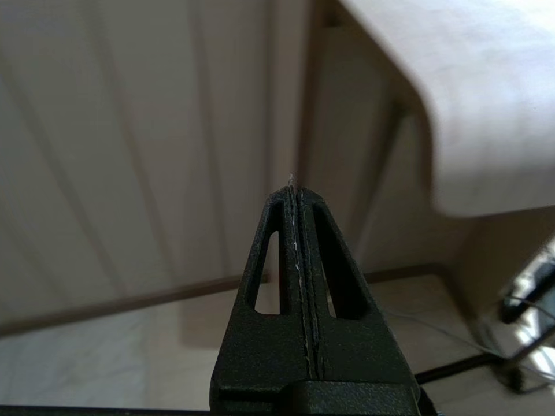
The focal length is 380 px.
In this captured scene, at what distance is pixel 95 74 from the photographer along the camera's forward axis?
1.494 feet

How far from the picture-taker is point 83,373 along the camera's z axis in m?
0.704

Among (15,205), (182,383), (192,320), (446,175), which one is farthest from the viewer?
(192,320)

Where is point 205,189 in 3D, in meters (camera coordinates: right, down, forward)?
(-0.124, -0.032, 0.634)

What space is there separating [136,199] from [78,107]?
0.584 ft

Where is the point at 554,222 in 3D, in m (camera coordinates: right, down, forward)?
(0.450, 0.024, 0.626)

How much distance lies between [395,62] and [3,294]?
0.769 m

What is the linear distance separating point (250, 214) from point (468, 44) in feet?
1.739

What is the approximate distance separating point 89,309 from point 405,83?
78.4 centimetres

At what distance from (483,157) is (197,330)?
0.709m

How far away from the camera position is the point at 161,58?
464 millimetres

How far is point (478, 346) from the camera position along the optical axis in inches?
31.04

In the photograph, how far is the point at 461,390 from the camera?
73.3 centimetres

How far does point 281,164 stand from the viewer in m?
0.592

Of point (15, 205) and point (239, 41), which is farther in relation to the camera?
point (15, 205)

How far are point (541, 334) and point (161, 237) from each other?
690 millimetres

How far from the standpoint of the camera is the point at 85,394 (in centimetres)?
67.9

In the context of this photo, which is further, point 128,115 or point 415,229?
point 415,229

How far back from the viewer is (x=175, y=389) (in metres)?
0.700

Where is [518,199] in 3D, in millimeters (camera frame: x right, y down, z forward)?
(135, -5, 216)

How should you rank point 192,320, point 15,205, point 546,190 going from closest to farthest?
point 546,190 → point 15,205 → point 192,320

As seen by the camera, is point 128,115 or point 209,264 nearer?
point 128,115

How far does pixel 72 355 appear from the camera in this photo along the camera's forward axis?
726mm
